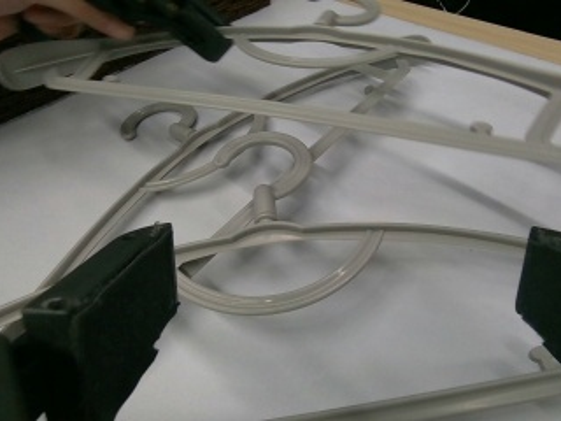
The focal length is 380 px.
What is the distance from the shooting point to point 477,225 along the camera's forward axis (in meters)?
0.232

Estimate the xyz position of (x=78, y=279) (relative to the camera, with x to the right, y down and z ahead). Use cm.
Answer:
(-3.6, 1.2, 7.1)

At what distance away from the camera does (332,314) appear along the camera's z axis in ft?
0.679

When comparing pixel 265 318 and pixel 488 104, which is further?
pixel 488 104

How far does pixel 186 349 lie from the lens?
205 millimetres

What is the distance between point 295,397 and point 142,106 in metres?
0.298

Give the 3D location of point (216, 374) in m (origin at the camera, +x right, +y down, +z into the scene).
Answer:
(-0.032, 0.083, 0.195)

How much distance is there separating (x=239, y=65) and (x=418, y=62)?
18.1cm

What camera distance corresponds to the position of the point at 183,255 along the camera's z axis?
216 mm

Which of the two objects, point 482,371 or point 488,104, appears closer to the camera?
point 482,371

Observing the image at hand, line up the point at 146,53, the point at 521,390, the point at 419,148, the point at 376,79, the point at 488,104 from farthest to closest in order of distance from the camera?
the point at 146,53, the point at 376,79, the point at 488,104, the point at 419,148, the point at 521,390

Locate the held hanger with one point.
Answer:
[333, 118]

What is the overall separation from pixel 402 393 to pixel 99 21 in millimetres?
274

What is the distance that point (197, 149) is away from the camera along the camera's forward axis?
314 mm

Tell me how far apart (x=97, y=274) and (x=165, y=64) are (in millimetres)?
400

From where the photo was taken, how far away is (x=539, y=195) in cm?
24.1

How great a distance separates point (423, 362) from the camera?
0.183 meters

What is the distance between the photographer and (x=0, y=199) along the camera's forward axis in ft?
1.000
